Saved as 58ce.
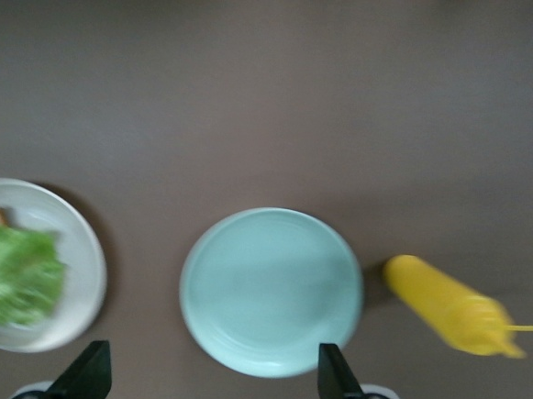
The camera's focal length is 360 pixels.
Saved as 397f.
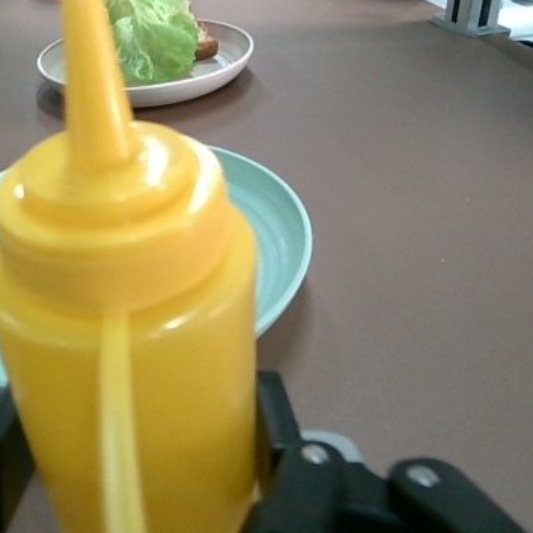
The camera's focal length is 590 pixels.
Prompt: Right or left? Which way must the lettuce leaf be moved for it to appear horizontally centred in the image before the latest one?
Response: right

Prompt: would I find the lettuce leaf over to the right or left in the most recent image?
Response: left

